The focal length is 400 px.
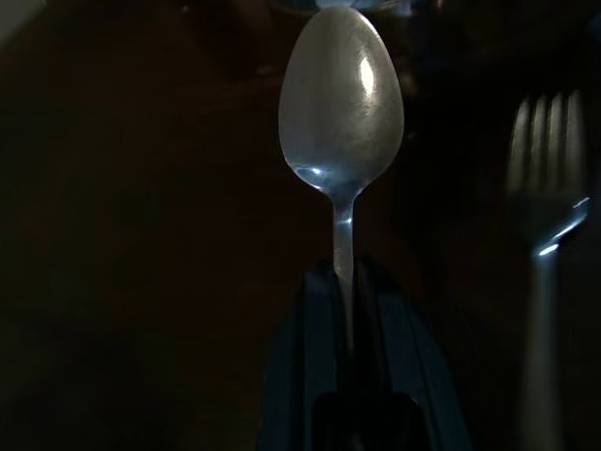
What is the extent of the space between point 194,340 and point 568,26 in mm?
176

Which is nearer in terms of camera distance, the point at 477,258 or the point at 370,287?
the point at 370,287

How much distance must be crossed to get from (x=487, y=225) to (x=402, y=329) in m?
0.070

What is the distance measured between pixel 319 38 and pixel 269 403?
103 millimetres

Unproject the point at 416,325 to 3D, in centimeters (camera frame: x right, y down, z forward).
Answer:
(2.3, 2.0, 7.9)

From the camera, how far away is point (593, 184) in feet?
0.399

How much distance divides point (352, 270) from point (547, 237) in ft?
0.213

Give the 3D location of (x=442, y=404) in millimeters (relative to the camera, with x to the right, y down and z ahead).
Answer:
(24, 30, 66)

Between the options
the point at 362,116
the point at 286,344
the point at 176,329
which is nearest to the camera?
the point at 286,344

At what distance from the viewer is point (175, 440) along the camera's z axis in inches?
5.23

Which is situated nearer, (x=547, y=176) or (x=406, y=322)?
(x=406, y=322)

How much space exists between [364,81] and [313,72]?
0.016 metres

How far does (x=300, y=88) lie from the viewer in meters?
0.123

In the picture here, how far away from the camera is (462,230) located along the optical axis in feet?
0.436

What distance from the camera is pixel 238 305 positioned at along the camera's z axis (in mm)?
153

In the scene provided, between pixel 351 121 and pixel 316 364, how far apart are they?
7.0 cm

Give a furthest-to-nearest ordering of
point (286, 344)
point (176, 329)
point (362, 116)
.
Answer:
1. point (176, 329)
2. point (362, 116)
3. point (286, 344)

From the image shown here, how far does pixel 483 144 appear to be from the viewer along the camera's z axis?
14.7 centimetres

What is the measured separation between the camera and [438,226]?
0.450 feet

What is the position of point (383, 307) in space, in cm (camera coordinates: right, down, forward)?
(1.7, 1.7, 8.2)

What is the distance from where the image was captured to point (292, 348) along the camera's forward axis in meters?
0.077

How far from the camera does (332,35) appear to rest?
11.8 cm

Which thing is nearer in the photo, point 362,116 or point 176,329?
point 362,116
